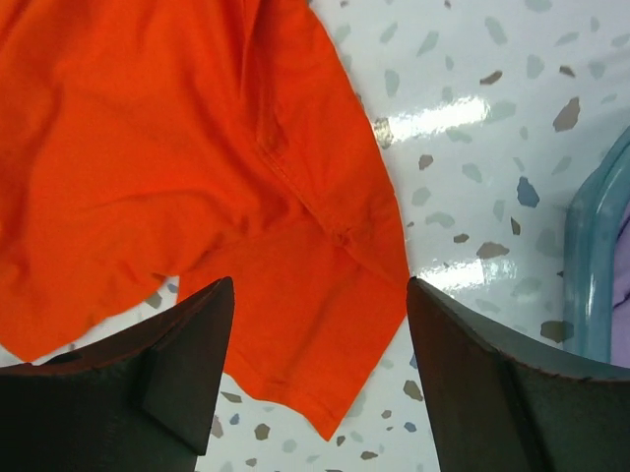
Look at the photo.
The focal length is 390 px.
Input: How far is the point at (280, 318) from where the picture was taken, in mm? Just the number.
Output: 289
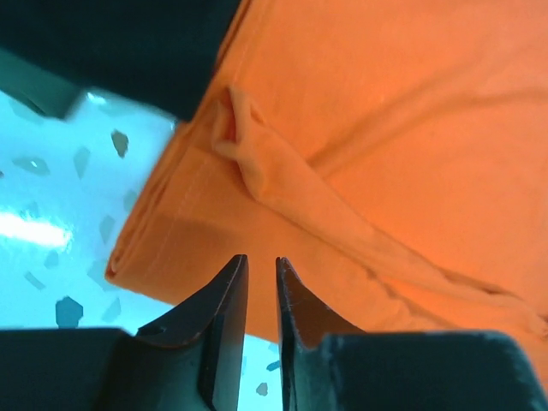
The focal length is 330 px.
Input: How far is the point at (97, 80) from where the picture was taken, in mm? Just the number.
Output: 121
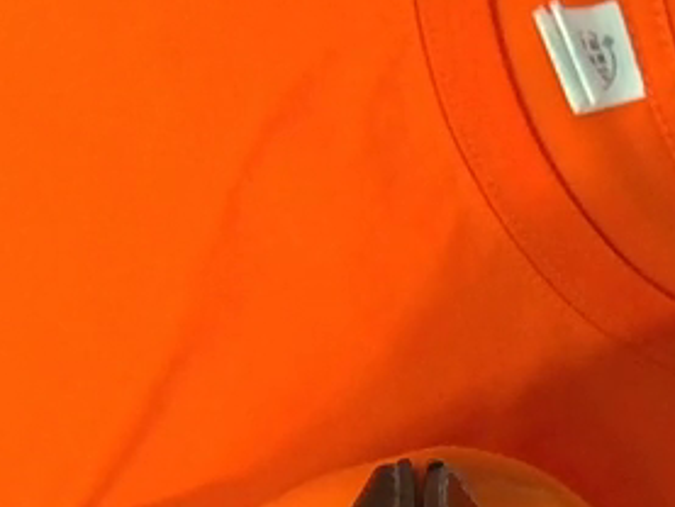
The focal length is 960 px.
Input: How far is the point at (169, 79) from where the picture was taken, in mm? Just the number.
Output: 303
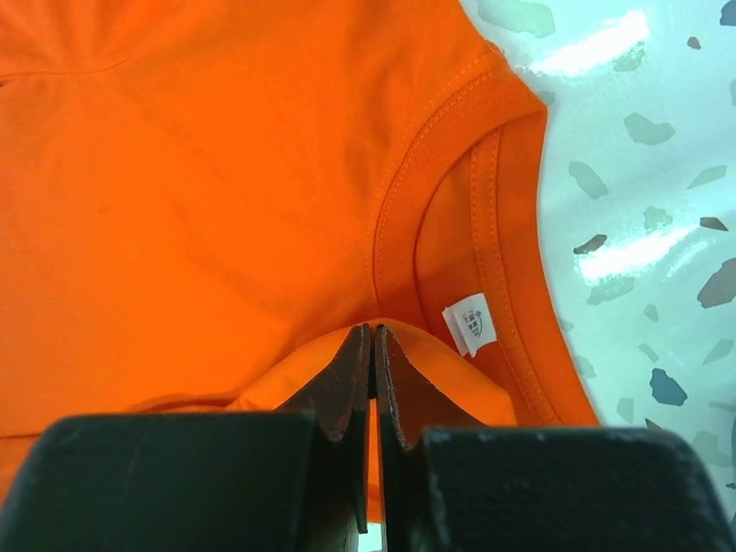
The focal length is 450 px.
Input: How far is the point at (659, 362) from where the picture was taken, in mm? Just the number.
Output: 203
